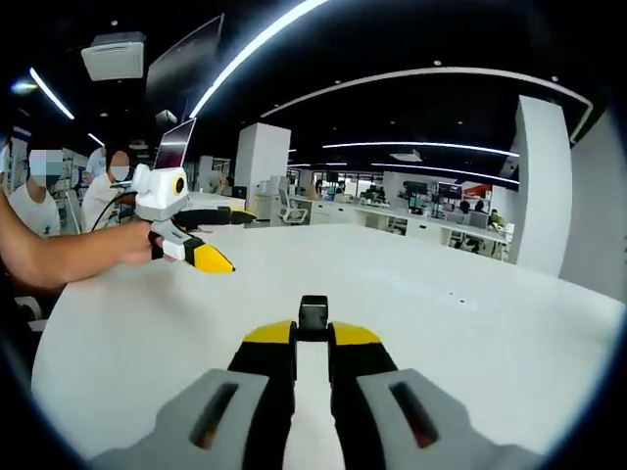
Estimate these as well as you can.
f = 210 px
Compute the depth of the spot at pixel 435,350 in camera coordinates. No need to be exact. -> Depth: 19 centimeters.
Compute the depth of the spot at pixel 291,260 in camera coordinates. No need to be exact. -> Depth: 49 centimeters.
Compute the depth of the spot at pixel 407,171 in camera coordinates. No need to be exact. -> Depth: 494 centimeters.
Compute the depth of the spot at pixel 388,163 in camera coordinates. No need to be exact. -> Depth: 499 centimeters.
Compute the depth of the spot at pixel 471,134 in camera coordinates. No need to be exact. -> Depth: 281 centimeters.
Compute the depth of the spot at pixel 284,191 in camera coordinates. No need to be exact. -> Depth: 368 centimeters.
